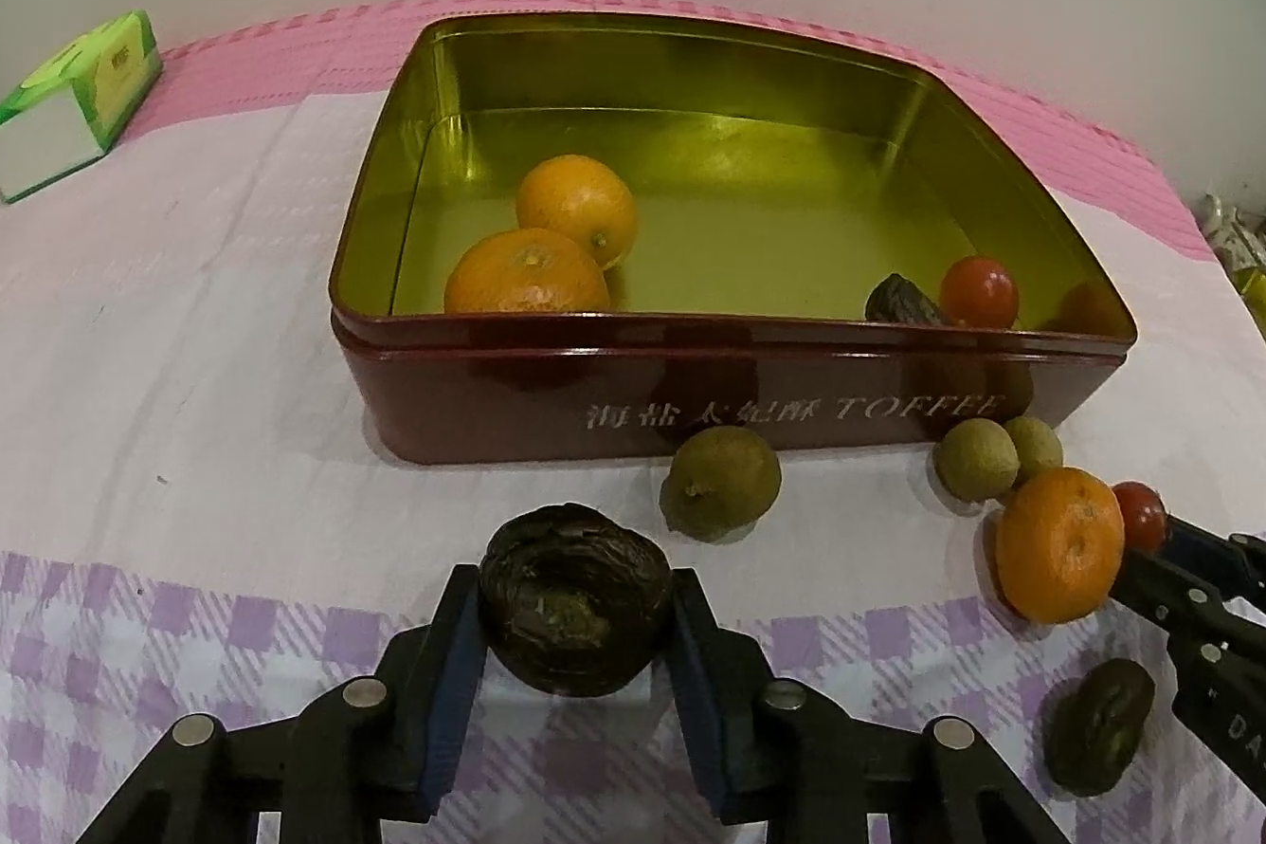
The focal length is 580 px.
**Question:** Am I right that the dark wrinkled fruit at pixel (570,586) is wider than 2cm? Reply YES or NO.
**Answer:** YES

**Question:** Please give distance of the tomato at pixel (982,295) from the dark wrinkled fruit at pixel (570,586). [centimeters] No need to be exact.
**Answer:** 16cm

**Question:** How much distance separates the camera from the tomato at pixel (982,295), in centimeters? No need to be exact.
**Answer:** 15cm

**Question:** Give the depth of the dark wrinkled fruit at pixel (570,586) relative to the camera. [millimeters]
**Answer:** 104mm

